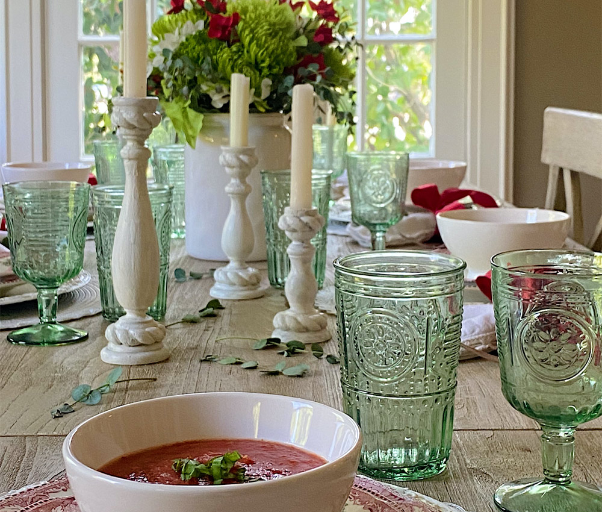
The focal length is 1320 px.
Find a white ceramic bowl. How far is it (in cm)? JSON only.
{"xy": [499, 233], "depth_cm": 137.7}
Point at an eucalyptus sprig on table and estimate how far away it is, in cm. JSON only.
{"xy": [283, 350], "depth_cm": 117.4}
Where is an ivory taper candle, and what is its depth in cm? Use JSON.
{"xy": [301, 146], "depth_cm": 123.2}
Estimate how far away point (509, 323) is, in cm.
87.6
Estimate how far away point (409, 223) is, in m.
1.690
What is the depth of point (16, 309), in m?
1.310
